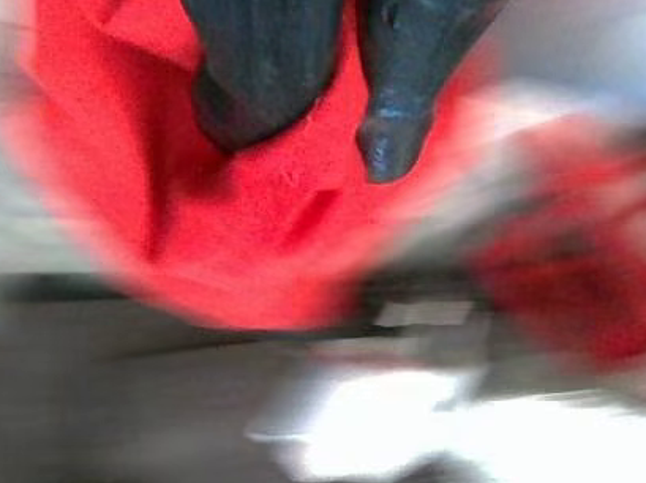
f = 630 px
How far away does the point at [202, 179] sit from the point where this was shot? approximately 97 mm
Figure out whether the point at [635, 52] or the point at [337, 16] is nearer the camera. the point at [337, 16]
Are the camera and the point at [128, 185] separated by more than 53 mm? yes
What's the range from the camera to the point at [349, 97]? approximately 71 mm
